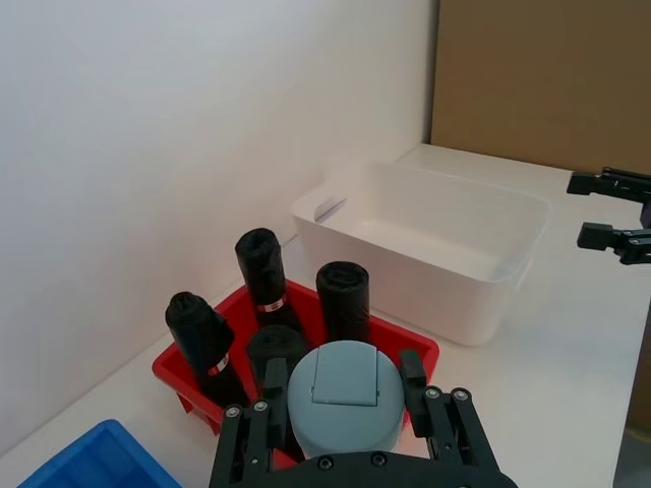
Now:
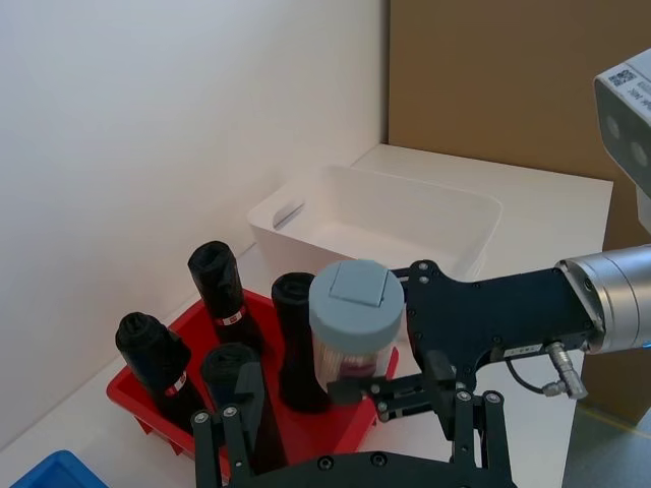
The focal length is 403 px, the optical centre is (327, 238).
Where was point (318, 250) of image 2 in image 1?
[361, 243]
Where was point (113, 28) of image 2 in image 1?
[174, 19]
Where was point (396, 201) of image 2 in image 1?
[439, 199]
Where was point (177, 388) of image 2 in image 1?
[219, 369]
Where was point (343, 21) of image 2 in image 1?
[391, 18]
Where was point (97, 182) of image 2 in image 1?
[151, 167]
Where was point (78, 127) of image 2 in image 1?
[137, 113]
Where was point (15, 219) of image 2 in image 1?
[77, 198]
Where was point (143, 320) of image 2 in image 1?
[192, 300]
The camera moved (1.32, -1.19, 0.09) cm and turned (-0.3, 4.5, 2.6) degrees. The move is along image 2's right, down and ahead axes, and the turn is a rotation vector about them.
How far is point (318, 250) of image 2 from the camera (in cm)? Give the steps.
Match in image 1: (361, 243)
Lens distortion: small
With the camera's turn undone = (361, 243) rotated by (0.3, -4.5, -2.6) degrees = (329, 240)
Shift in x = 329 - 318 = 11 px
Pixels from centre = 329 - 327 = 2 px
Depth = (focal length · move right - pixels from centre · move ahead) / shift = (403 · 1.32 - 2 · 0.09) / 11 = (531.96 - 0.18) / 11 = 531.78 / 11 = 48.3 cm
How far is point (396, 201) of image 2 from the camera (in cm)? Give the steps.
Match in image 1: (439, 199)
Lens distortion: small
With the camera's turn undone = (439, 199) rotated by (0.3, -4.5, -2.6) degrees = (404, 193)
Shift in x = 404 - 396 = 8 px, too small to triangulate
Depth ≈ 61.2 cm
